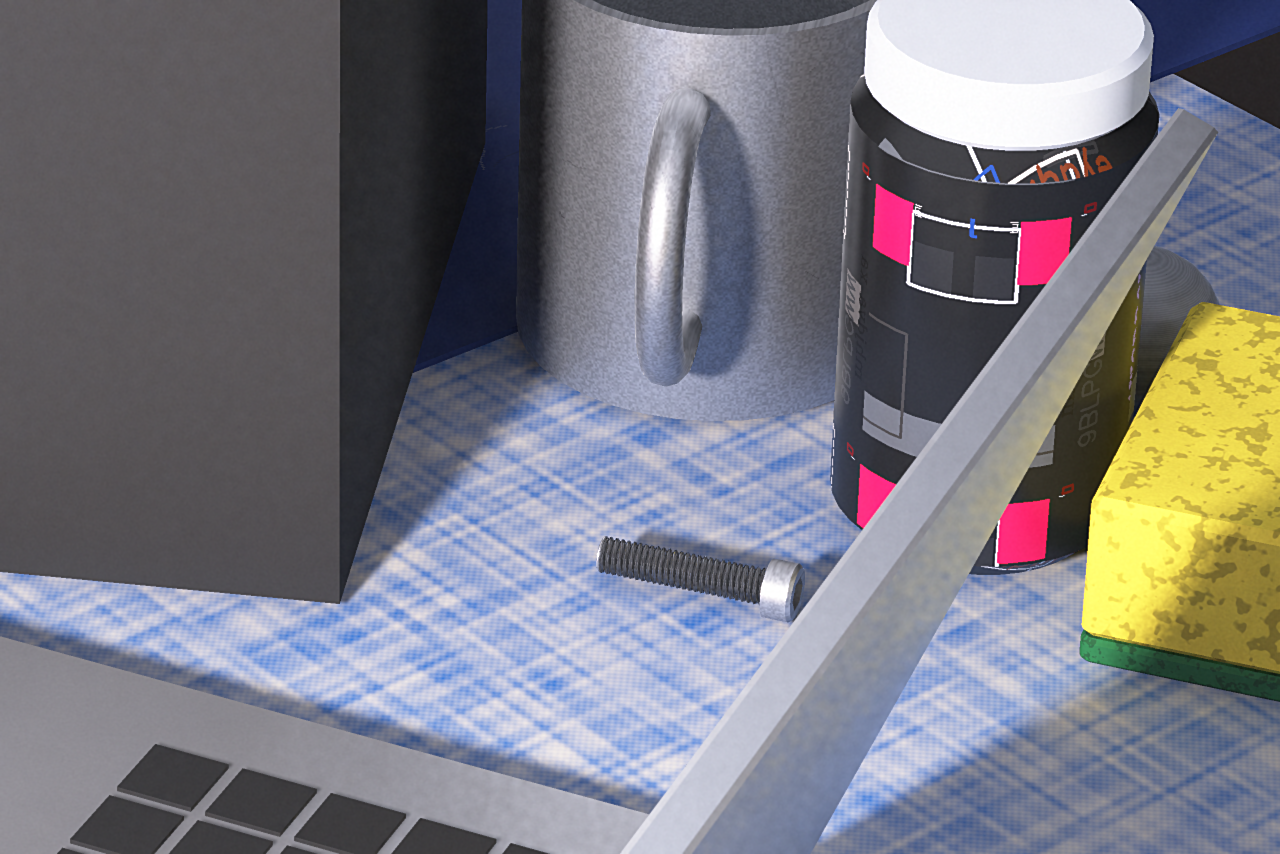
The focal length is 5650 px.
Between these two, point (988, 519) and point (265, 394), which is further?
point (265, 394)

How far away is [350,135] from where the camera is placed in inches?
44.09

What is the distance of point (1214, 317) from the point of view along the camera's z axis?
47.17 inches

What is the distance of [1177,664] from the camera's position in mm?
1148

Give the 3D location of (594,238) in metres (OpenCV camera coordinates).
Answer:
(-0.010, -0.041, 1.215)

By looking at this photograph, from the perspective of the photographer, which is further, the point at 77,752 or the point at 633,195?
the point at 633,195

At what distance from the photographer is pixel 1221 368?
1.180 meters

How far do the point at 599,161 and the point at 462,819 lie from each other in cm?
18.1

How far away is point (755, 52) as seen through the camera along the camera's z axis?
1182mm

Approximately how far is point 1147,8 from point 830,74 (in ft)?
0.749

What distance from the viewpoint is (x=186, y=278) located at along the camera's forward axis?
1127 millimetres

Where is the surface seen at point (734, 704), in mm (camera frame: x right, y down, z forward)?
(14, 40, 808)

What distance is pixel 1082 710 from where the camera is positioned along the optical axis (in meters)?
1.141

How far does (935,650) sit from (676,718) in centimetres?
6.0

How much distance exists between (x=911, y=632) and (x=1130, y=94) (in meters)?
0.200

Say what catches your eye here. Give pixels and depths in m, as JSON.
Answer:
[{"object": "bolt", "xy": [708, 575], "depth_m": 1.165}]

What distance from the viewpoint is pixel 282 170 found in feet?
3.647
